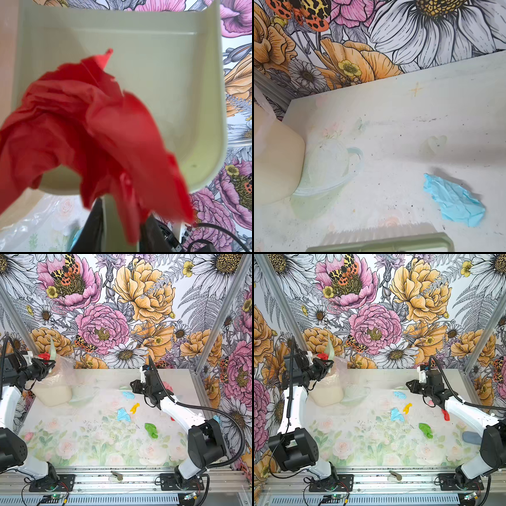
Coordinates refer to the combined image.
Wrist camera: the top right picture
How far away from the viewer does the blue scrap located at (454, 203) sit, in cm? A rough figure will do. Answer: I'd estimate 26 cm.
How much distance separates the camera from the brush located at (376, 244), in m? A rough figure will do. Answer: It's 0.09 m away.
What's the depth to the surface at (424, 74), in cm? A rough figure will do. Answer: Its depth is about 44 cm.
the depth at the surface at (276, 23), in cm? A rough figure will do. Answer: Roughly 49 cm from the viewpoint.
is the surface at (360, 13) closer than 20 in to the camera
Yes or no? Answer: yes
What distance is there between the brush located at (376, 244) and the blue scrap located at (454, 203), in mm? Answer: Roughly 205 mm in a straight line.
